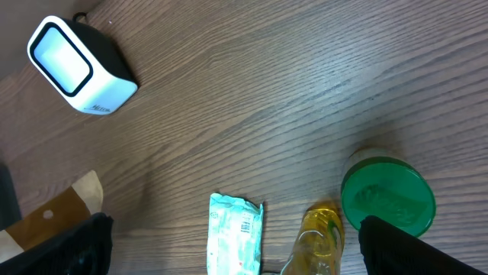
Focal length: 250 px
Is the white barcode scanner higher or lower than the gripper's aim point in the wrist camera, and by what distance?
Up 1.2 inches.
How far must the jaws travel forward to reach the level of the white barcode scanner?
10.6 inches.
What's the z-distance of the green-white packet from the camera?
12.4 inches.
